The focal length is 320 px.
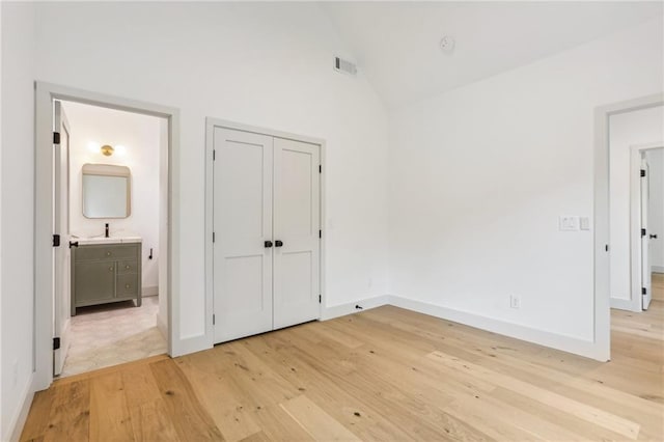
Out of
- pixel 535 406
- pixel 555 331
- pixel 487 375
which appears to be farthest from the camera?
pixel 555 331

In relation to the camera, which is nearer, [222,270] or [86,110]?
[222,270]

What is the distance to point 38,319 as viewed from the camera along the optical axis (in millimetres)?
2254

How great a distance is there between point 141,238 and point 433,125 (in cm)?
453

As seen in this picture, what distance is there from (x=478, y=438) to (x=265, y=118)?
10.6 feet

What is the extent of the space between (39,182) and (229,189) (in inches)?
55.4

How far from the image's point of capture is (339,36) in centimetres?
412

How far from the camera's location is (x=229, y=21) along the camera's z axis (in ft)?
10.3

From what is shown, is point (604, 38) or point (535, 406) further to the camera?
point (604, 38)

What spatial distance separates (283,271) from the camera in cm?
361

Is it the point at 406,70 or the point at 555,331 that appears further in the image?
the point at 406,70

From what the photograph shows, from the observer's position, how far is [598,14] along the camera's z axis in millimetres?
2639

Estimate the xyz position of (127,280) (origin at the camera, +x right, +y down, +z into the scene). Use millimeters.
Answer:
(-2868, 835, 4418)

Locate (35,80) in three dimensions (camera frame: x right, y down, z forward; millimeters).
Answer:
(-2109, -1001, 2248)

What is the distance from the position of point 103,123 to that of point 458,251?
17.9ft

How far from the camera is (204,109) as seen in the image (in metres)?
3.01

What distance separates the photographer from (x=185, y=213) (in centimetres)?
290

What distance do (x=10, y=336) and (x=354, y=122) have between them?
3833mm

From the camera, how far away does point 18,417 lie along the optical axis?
1793mm

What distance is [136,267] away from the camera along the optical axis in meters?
4.50

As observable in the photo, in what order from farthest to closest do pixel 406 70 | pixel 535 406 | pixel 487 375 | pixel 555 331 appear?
pixel 406 70
pixel 555 331
pixel 487 375
pixel 535 406

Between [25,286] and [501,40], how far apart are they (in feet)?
14.6

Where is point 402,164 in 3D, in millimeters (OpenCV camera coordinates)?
(1001, -808, 4512)
